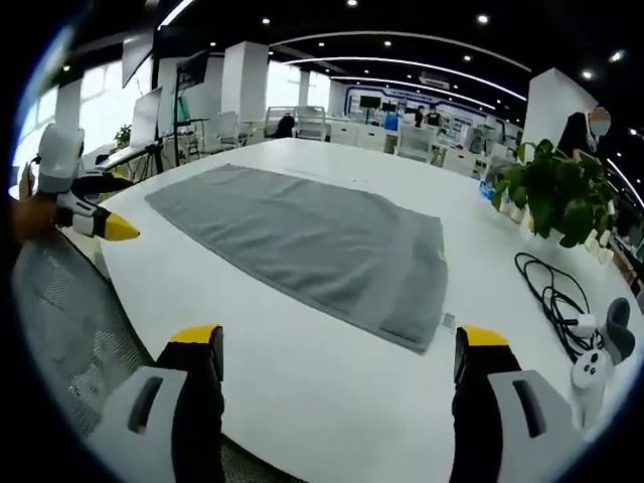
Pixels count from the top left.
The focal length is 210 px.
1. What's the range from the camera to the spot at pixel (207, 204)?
41.4cm
